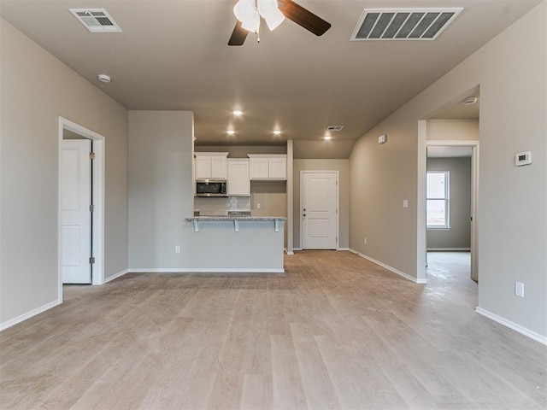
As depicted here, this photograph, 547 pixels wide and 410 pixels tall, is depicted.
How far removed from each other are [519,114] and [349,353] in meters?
2.50

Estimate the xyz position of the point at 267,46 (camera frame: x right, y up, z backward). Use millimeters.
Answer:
(-55, 1574, -2916)

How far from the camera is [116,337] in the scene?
2.43 meters

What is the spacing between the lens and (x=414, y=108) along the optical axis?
4305mm

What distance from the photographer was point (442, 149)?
22.8 feet

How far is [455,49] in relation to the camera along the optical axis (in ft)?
9.84

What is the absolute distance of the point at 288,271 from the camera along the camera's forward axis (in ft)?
16.8

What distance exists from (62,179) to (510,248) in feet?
17.4

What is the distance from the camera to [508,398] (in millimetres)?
1659

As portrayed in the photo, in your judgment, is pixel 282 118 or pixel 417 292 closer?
pixel 417 292

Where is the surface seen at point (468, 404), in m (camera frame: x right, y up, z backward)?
(1.07, -1.09, -1.60)

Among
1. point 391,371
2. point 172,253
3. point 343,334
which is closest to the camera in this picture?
point 391,371

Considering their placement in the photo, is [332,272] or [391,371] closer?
[391,371]

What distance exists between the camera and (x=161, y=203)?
4.93 meters

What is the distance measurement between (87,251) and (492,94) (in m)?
5.21

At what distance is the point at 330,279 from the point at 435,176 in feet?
18.7

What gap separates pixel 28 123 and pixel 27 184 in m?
0.59

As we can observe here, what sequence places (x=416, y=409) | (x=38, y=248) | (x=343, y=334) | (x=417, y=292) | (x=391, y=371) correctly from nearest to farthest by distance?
(x=416, y=409) → (x=391, y=371) → (x=343, y=334) → (x=38, y=248) → (x=417, y=292)

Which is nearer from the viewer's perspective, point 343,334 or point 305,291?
point 343,334

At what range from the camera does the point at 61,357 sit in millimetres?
2104

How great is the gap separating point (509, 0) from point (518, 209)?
5.54 ft

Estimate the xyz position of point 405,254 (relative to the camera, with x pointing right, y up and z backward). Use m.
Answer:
(2.08, -0.77, -4.62)

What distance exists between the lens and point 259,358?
209 centimetres
